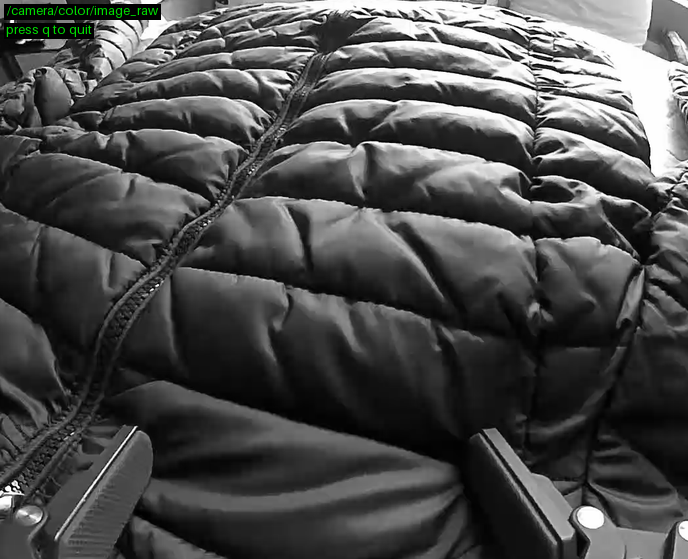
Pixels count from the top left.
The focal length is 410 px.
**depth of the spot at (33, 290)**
5.3 in

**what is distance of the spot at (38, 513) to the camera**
2.2 in

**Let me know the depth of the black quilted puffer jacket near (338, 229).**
5.4 in

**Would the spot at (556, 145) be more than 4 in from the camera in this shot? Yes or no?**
yes

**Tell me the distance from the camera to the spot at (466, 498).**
3.9 in

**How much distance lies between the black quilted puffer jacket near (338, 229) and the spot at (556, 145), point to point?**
4.5 in

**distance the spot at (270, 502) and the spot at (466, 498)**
2.2 in

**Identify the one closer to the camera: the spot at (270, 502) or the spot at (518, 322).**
the spot at (270, 502)

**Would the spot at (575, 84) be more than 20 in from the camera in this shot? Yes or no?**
no

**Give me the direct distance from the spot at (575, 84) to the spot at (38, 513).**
12.2 in

